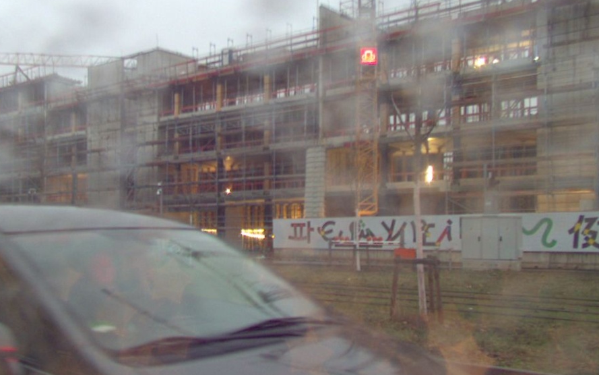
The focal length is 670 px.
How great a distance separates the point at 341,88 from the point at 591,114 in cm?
1975

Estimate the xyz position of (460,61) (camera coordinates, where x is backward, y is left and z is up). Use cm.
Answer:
(-1087, -240, 186)

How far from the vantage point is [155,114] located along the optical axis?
6508cm

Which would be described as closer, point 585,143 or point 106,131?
point 585,143

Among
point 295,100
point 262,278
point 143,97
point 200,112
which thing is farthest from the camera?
point 143,97

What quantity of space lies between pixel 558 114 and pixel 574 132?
4.82 feet

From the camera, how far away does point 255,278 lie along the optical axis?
3.44 meters

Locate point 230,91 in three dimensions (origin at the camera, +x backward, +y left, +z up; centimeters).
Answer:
(-6600, 706, 911)

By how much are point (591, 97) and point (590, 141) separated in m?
2.56

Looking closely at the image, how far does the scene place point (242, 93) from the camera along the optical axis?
6531cm

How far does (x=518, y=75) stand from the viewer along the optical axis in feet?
154

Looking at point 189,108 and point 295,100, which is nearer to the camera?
point 295,100

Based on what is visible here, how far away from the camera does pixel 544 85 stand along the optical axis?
45.1 metres

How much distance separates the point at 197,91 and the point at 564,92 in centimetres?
3375

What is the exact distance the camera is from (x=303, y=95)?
58.4 metres

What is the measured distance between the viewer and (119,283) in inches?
152

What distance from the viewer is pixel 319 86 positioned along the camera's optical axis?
54588 mm

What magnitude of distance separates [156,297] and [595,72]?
44.0 meters

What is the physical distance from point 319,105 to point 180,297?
167 ft

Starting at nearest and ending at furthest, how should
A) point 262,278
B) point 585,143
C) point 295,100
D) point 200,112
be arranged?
point 262,278 < point 585,143 < point 295,100 < point 200,112

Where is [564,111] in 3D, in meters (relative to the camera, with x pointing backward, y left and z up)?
(-44.27, -15.98, 4.45)

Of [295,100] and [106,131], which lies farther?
[106,131]

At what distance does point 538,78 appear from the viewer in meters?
45.3
